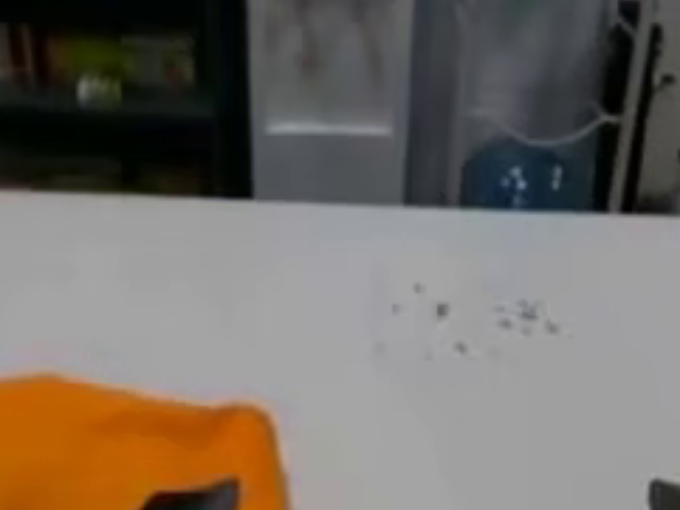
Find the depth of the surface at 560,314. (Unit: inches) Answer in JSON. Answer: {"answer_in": 22}
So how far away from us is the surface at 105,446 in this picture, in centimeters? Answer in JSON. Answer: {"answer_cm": 43}
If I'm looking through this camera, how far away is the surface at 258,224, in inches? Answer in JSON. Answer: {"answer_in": 26}
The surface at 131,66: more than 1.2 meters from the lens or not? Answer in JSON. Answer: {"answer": true}
